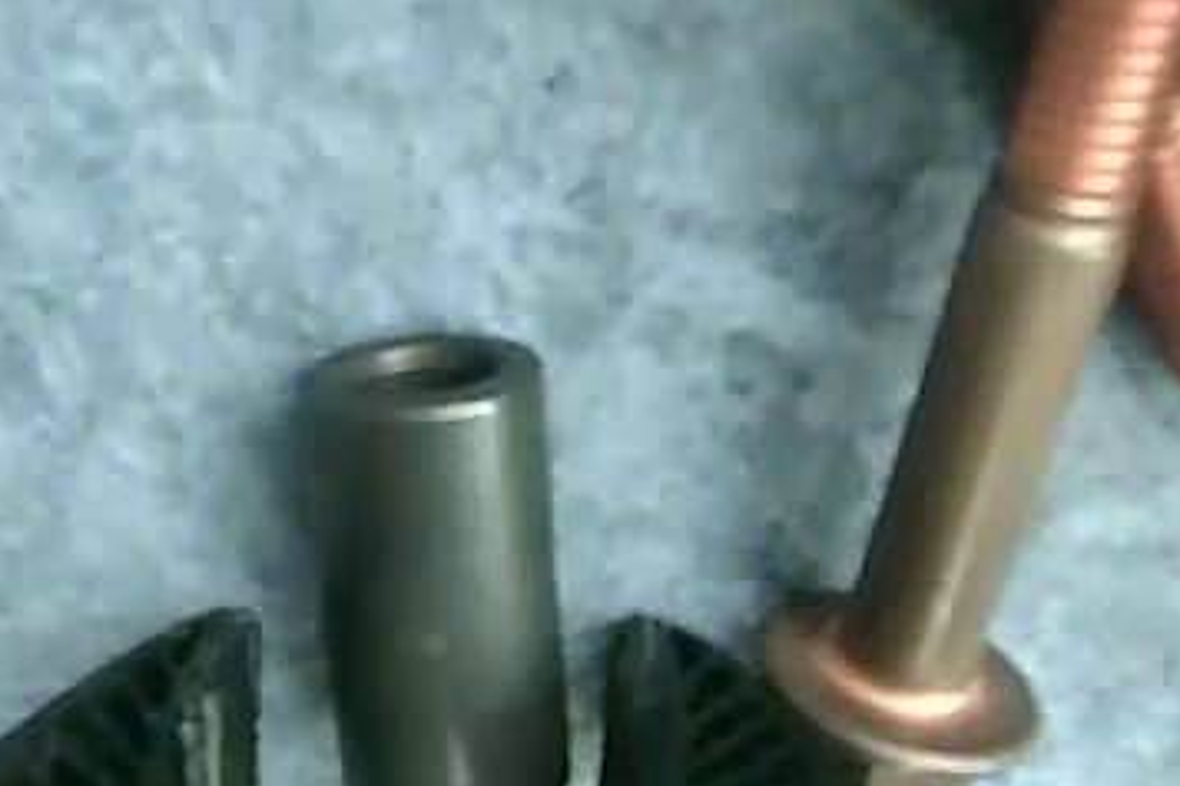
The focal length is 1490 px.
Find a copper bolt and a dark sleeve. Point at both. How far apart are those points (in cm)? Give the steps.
Copper bolt: pixel (1005, 406), depth ≈ 10.1 cm
Dark sleeve: pixel (442, 585), depth ≈ 10.5 cm
Offset across the image ≈ 4.0 cm
Depth offset = 10.5 − 10.1 = 0.4 cm
Straight-line distance = √(offset across the image² + depth offset²) = √(4.0² + 0.4²) = 4.0 cm
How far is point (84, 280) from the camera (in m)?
0.112
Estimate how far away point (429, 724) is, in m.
0.109
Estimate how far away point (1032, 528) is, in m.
0.119
